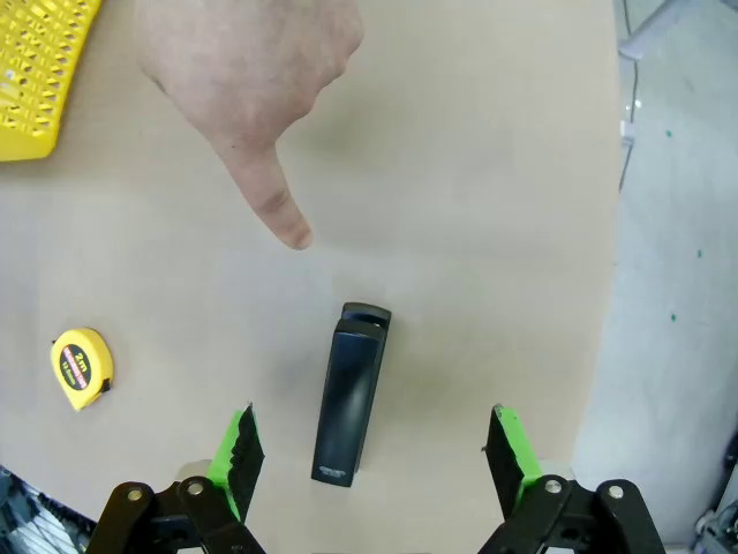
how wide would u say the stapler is Approximately 1.1 inches
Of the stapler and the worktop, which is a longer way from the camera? The worktop
